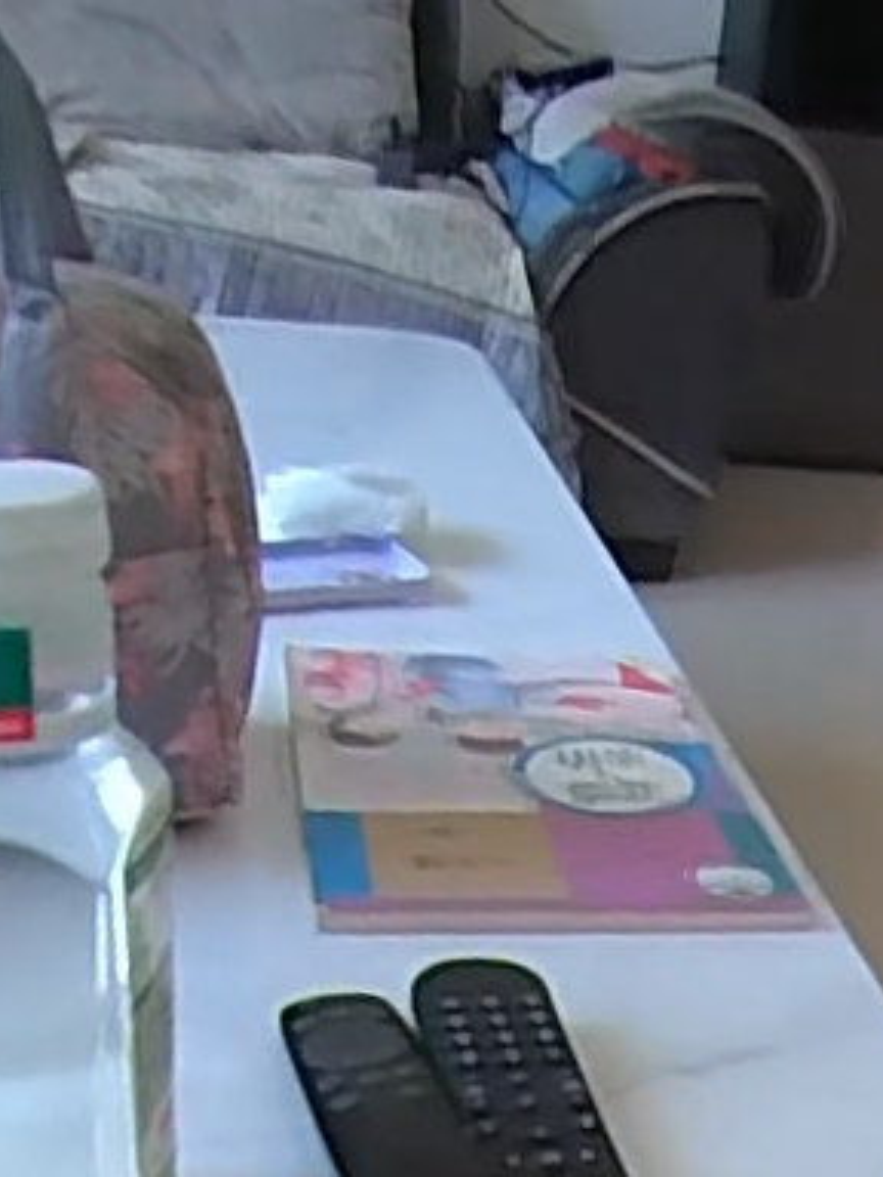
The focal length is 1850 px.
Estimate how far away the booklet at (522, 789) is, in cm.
79.1
